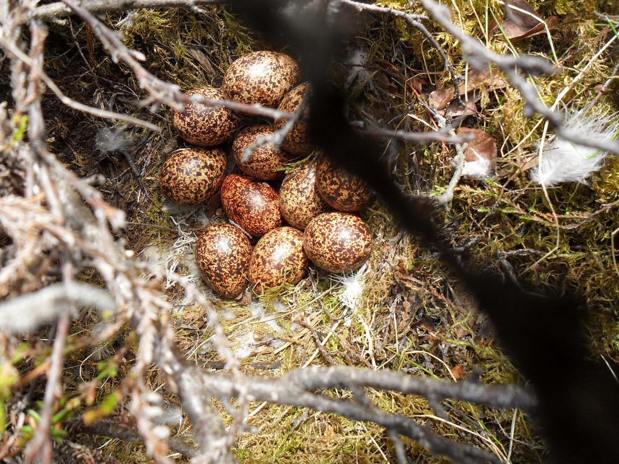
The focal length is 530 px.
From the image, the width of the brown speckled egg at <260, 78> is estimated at 1.2 inches.
